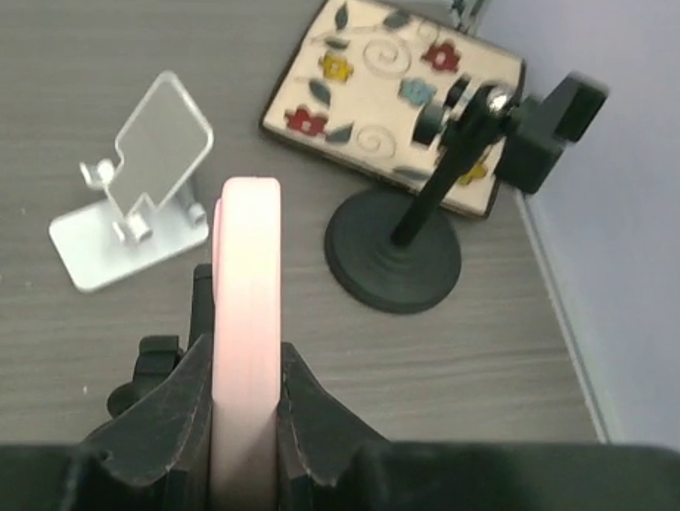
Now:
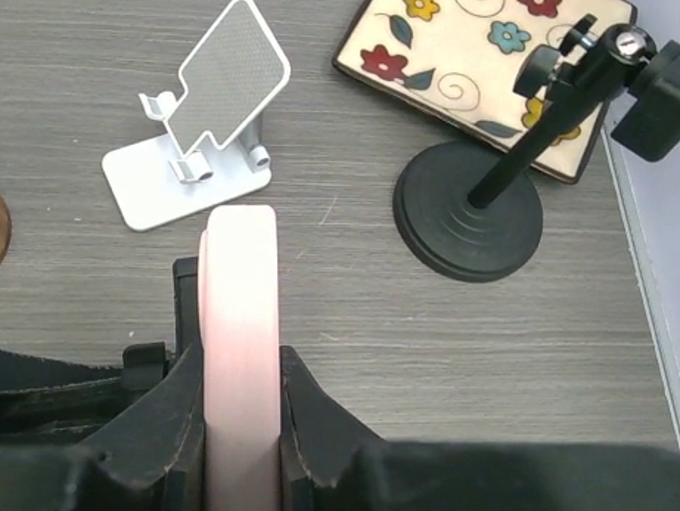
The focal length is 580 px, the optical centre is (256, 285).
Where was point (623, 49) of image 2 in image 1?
[495, 101]
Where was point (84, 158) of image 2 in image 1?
[32, 227]
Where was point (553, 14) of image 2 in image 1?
[455, 69]
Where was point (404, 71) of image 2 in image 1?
[326, 127]
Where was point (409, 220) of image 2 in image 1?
[339, 262]
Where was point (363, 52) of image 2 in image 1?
[287, 113]
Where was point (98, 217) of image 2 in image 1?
[47, 281]
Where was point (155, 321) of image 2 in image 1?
[108, 376]
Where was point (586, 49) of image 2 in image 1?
[467, 102]
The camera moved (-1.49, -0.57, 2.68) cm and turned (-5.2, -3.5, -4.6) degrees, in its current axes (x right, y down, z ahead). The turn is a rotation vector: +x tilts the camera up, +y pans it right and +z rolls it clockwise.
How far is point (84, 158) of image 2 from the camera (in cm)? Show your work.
Same point in image 1: (32, 227)
Lens distortion: small
Without the rotation = (32, 227) rotated by (5.2, 3.5, 4.6) degrees = (76, 159)
Disparity in x = 76 - 84 = -8 px, too small to triangulate
Depth ≈ 41.2 cm
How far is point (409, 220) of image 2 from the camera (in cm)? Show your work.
Same point in image 1: (339, 262)
Lens distortion: small
Without the rotation = (339, 262) rotated by (5.2, 3.5, 4.6) degrees = (380, 217)
Disparity in x = 380 - 409 = -29 px
Pixels from centre = 380 - 256 = 124 px
Depth = (focal length × move right - pixels from centre × move ahead) / disparity = (580 × (-1.49) - 124 × 2.68) / (-29) = (-864.2 - 332.32) / (-29) = -1196.52 / (-29) = 41.3 cm
